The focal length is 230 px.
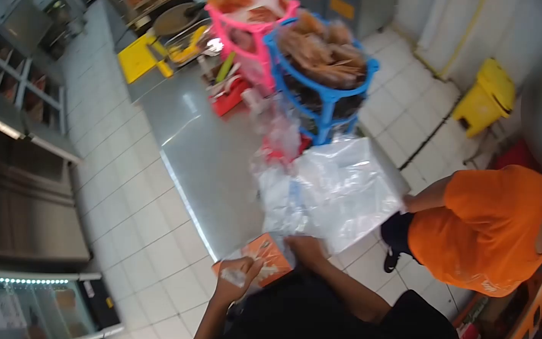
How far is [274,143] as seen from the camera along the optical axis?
2.500ft

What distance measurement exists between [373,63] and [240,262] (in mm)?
526

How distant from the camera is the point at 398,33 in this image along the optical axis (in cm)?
190.6

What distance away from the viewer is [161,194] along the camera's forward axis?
1705 millimetres

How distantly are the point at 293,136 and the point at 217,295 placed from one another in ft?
1.743

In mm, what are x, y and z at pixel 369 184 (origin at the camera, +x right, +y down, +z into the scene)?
(319, 50, 703)

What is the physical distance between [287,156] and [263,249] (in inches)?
13.13

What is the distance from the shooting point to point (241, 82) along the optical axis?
0.818 metres

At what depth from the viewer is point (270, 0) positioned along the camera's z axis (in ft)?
1.954

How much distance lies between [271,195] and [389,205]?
39.0cm

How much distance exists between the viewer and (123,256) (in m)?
1.491

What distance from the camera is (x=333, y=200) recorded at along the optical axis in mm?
714

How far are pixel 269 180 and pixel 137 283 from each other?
4.805ft

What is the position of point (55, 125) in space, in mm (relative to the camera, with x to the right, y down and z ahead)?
(-2417, -457, 1767)

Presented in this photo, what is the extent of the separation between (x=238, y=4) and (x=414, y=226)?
3.431ft

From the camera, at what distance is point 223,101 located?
2.768 ft

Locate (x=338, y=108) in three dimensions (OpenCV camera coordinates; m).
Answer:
(0.189, -0.162, 0.606)

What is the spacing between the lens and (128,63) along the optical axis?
3.386 feet
